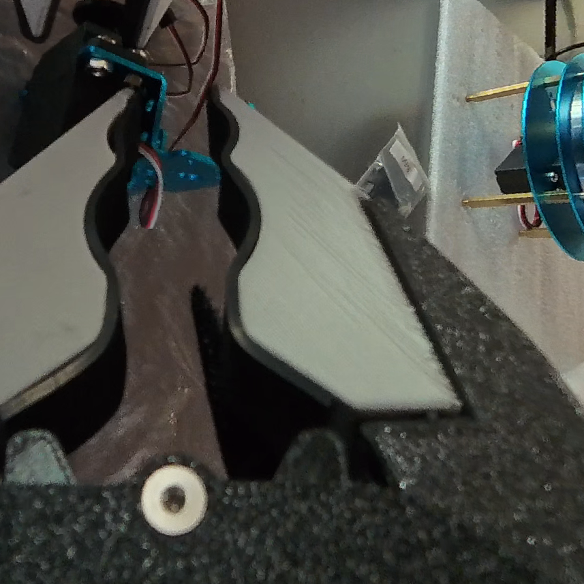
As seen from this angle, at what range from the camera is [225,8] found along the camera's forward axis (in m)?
0.227

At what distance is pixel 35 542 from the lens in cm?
5.2

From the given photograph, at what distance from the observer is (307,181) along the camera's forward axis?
100mm

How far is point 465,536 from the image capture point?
61mm

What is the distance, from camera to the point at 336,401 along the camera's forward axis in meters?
0.071

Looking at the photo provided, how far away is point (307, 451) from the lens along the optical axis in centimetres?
6.6

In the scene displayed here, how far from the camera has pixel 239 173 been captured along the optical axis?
0.326ft

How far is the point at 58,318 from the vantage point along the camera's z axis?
72 mm

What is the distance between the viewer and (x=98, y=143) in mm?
100
